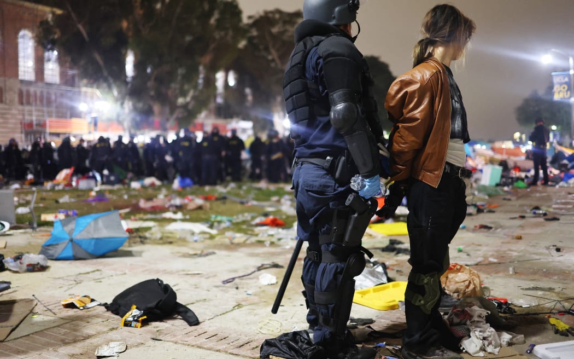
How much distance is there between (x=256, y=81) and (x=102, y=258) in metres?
39.1

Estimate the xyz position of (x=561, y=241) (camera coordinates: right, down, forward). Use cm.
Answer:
(281, 64, 528)

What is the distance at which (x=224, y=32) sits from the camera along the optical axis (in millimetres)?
35812

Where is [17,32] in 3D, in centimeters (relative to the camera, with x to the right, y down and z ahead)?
(-998, -546, 1911)

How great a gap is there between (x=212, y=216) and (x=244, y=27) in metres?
30.9

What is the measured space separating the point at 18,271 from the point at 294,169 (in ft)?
12.2

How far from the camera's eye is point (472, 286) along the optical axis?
3883mm

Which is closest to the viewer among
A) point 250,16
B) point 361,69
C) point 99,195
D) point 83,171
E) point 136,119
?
point 361,69

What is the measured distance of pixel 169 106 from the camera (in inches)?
1328

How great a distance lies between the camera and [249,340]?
134 inches

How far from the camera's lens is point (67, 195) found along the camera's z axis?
13.6 meters

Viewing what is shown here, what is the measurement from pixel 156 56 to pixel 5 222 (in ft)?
84.8

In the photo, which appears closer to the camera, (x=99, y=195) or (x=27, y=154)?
(x=99, y=195)

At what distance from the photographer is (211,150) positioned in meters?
17.4

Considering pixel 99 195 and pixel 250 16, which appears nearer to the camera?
pixel 99 195

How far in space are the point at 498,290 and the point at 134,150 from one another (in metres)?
16.4

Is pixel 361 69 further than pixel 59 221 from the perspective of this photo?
No

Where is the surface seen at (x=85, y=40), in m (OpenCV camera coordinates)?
(-10.88, -7.49, 27.77)

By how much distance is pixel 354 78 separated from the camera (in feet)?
8.80

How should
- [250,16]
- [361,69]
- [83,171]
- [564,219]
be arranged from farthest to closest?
[250,16]
[83,171]
[564,219]
[361,69]

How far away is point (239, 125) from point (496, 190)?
1436 inches

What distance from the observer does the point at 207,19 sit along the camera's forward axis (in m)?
34.8

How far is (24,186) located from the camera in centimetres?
1689
